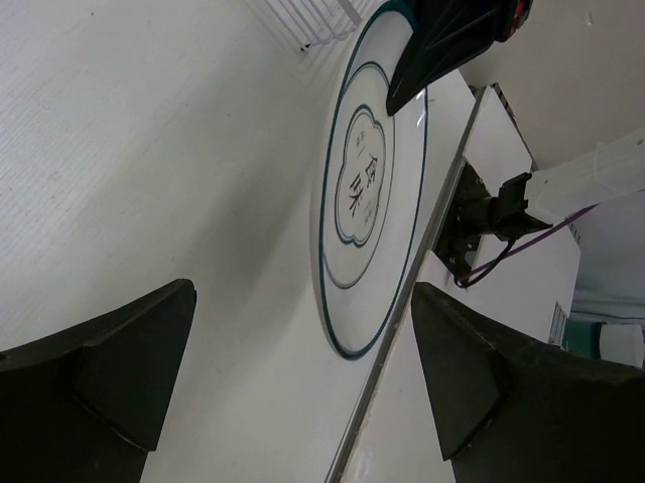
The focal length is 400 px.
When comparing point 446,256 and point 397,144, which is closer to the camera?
point 397,144

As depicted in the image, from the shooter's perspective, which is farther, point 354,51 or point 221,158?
point 221,158

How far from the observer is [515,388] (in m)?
0.072

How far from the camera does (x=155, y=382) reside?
0.117 m

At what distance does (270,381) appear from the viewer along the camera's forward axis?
0.433 m

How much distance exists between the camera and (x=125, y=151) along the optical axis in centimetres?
34.8

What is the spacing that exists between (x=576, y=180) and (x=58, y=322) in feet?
1.892

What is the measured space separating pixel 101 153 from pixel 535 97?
0.786 meters

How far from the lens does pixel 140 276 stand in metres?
0.352

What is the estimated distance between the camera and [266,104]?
44.7 centimetres

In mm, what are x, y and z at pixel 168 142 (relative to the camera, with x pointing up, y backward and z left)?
(98, -374, 138)

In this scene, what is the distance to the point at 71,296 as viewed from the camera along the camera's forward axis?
0.317m

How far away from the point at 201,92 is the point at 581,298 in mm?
2777

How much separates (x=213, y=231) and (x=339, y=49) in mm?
309

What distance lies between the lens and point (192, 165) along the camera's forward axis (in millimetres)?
388

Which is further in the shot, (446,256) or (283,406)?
(446,256)

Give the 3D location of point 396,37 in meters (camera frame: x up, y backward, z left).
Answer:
(0.109, -0.206, -0.043)

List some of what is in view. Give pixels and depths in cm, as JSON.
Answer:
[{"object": "plate", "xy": [369, 190], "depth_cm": 22.6}]
